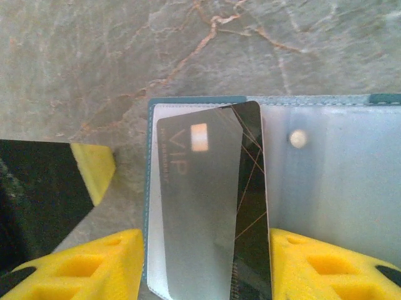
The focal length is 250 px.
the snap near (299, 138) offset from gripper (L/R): 1.4 in to the right
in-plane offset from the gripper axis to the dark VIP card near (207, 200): 0.1 in to the right / 0.2 in up
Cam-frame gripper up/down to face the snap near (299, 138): up
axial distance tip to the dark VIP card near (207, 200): 0.7 in
